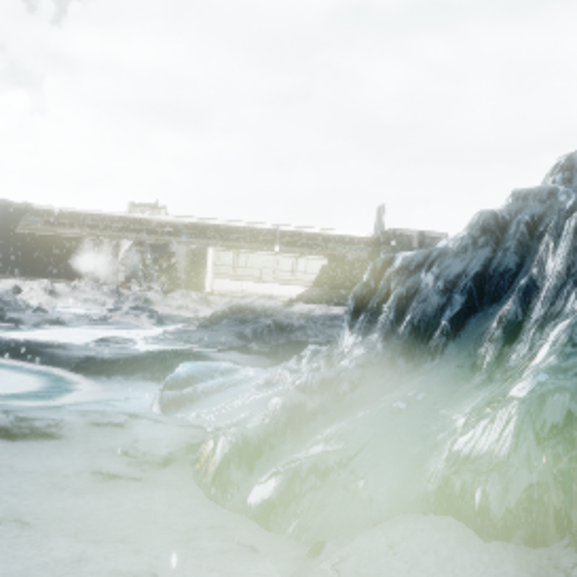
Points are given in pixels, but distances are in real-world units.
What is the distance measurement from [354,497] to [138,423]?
15.7 feet

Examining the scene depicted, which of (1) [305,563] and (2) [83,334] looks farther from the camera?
(2) [83,334]

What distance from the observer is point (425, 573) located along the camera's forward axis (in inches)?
207

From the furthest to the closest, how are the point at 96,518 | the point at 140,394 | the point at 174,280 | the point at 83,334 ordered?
the point at 174,280 > the point at 83,334 > the point at 140,394 > the point at 96,518

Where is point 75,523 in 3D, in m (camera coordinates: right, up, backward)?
(-2.20, -2.44, -6.81)

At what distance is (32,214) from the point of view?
141ft

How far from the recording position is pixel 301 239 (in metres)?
43.3

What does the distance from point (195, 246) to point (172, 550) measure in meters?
35.6

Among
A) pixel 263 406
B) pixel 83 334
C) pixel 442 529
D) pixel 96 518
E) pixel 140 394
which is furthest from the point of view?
pixel 83 334

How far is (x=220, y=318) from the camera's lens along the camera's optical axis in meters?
26.3

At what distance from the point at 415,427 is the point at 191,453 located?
11.7 ft

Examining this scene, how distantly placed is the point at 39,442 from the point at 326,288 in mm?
32646

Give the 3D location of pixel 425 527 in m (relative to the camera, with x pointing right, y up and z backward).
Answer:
(1.21, -2.13, -5.87)

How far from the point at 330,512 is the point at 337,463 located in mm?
517

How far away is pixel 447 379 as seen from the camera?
7.71 m

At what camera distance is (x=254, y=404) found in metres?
11.1

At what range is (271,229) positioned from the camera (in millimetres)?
43964

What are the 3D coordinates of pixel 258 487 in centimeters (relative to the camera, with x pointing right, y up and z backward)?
(-33, -223, -739)

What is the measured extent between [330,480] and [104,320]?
75.1 ft

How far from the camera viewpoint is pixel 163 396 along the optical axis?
12.2 meters

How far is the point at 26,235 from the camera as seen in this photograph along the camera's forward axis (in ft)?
134

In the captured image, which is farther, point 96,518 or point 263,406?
point 263,406
